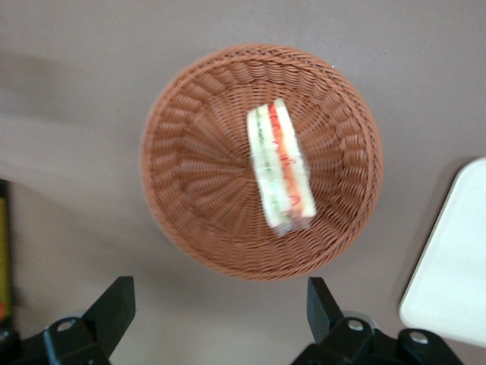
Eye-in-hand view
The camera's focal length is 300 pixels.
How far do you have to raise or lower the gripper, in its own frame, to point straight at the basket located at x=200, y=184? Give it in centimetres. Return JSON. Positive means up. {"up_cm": 1.3}
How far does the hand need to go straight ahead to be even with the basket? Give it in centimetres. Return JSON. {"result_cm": 25.8}
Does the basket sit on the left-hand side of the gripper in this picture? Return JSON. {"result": true}
